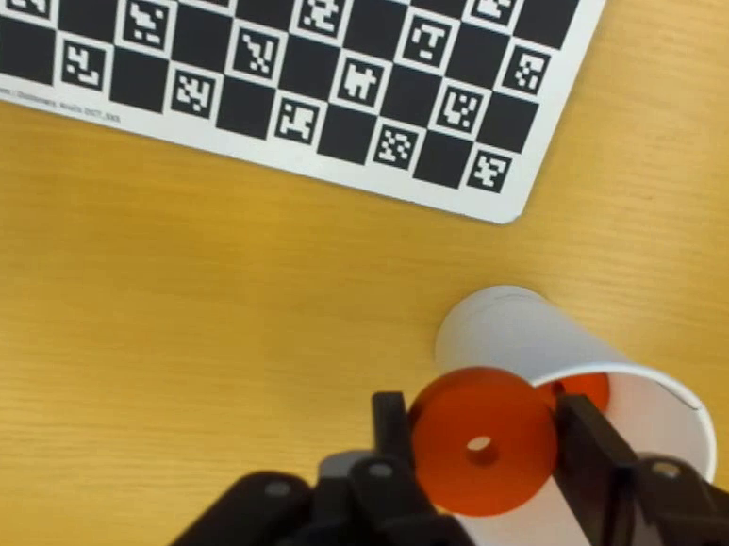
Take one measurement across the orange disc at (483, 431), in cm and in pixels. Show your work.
Physical size ≈ 3.6 cm
Edges: (482, 368), (485, 516)
Size in the image = √((485 - 482)² + (516 - 368)²) = 148 px
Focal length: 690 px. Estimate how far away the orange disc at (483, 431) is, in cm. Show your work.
Distance from the camera = focal length · physical size / size in the image = 690 · 3.6 / 148 = 16.8 cm
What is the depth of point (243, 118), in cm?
26.7
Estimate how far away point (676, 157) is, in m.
0.294
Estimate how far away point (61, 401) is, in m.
0.321
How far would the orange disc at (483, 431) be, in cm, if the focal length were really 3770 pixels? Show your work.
Distance from the camera = focal length · physical size / size in the image = 3770 · 3.6 / 148 = 91.7 cm
